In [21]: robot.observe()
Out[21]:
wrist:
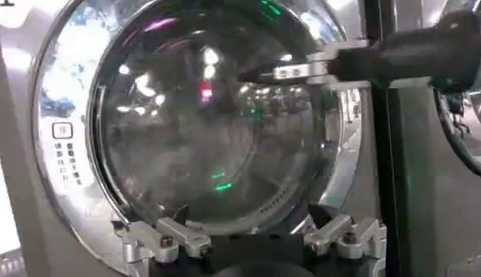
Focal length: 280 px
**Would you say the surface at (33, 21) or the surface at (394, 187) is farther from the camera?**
The surface at (394, 187).

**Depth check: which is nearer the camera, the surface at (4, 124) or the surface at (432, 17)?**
The surface at (4, 124).

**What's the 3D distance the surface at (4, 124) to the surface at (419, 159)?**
77.6 cm.

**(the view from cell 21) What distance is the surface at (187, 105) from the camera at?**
48.7 cm.

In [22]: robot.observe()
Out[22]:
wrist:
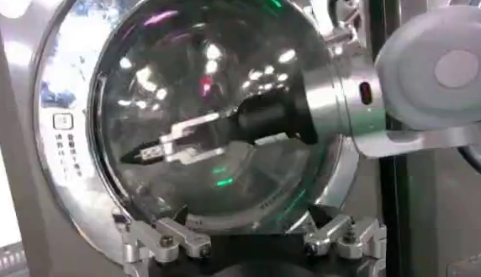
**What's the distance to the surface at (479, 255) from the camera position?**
58.0 cm.

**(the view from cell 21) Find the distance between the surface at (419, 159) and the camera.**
55.8 cm.

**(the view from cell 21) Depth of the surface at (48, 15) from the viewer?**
44.5 cm.

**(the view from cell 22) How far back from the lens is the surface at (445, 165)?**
56.2 cm.

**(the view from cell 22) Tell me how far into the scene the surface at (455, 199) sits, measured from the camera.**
56.7 cm.

